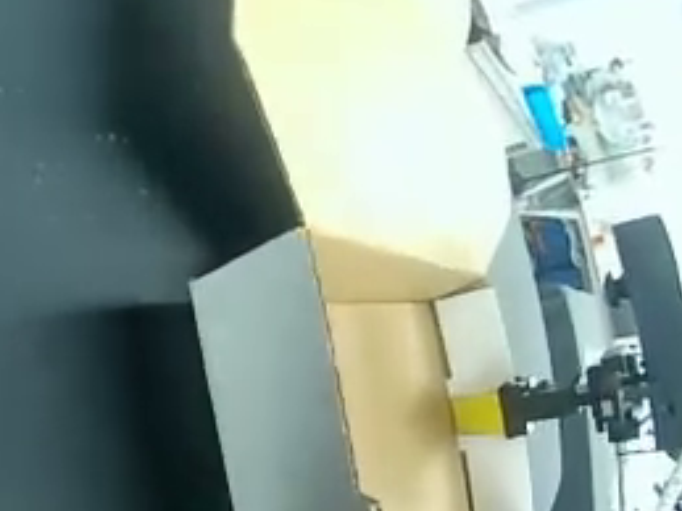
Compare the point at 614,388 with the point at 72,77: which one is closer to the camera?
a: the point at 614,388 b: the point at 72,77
b
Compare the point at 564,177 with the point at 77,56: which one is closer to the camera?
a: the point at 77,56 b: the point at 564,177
a
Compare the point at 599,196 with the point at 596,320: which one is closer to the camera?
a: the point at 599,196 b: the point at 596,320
b
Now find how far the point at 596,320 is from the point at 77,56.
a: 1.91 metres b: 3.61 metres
a
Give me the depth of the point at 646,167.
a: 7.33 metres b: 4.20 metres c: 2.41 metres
b
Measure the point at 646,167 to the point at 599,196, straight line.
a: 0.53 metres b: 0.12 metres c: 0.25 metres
a
